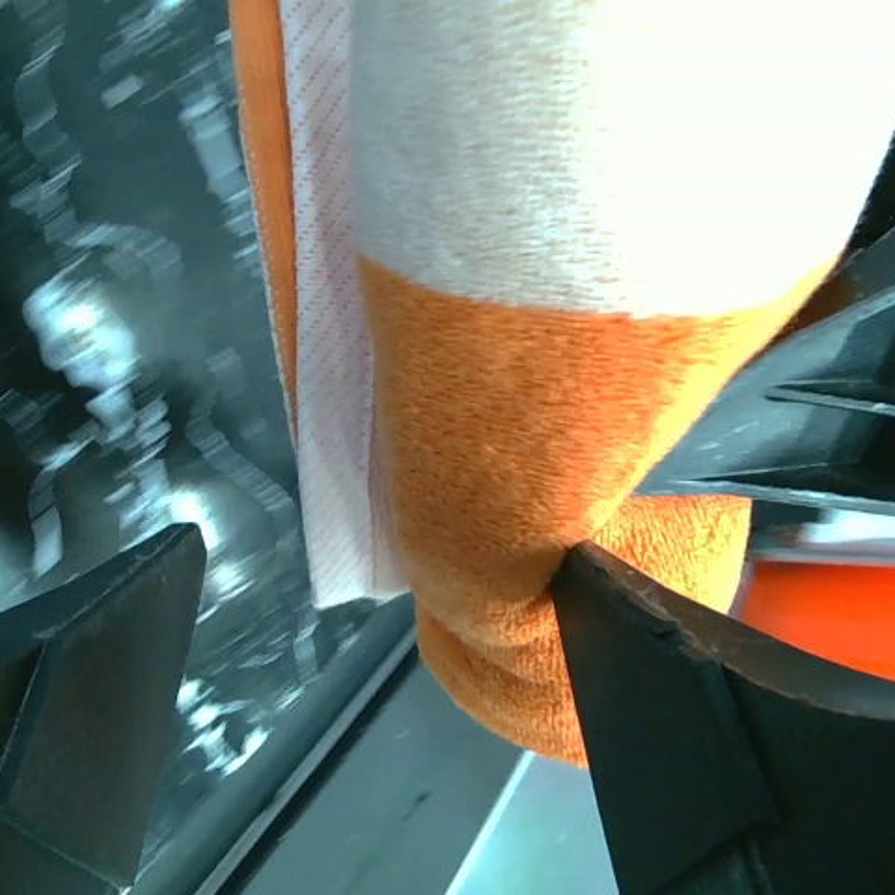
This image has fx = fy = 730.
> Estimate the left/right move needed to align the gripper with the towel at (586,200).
0.03 m to the right
